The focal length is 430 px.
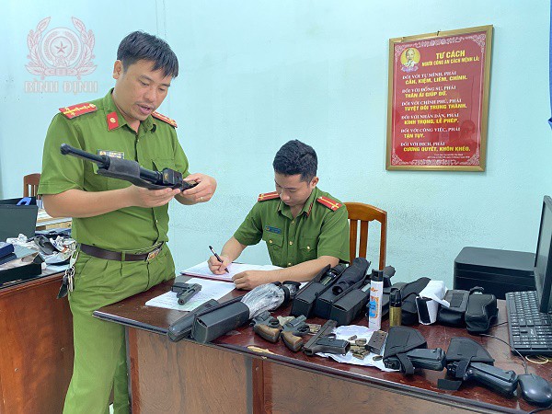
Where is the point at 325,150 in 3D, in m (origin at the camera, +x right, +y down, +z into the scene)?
(0.31, -0.36, 2.73)

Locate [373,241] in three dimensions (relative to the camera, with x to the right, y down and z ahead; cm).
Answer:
(60, 21, 266)

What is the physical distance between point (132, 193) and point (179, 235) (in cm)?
226

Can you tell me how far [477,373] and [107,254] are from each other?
1099 millimetres

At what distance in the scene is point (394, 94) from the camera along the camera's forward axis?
245 cm

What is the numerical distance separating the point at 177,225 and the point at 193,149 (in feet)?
2.10

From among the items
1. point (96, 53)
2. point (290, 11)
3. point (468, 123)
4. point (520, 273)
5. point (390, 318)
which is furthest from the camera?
point (96, 53)

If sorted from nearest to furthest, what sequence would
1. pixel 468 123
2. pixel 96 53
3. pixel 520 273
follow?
1. pixel 520 273
2. pixel 468 123
3. pixel 96 53

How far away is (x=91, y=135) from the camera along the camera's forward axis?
134 centimetres

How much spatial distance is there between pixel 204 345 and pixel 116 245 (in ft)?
1.50

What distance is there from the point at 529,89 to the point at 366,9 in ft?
3.19

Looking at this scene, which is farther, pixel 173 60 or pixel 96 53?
pixel 96 53

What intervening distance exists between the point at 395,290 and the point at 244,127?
6.51ft

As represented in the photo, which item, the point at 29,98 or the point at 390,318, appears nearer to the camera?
the point at 390,318

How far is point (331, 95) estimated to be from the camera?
2.66m

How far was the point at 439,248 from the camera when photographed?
96.9 inches

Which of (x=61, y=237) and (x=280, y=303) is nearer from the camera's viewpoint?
(x=280, y=303)

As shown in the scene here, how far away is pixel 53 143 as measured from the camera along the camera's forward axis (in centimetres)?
129

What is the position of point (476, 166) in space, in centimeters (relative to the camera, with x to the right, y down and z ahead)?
(106, -22, 229)

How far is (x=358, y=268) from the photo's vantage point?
1535 millimetres

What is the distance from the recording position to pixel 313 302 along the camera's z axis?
131 cm

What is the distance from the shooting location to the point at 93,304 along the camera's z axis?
4.58 feet

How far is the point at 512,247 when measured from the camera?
2268mm
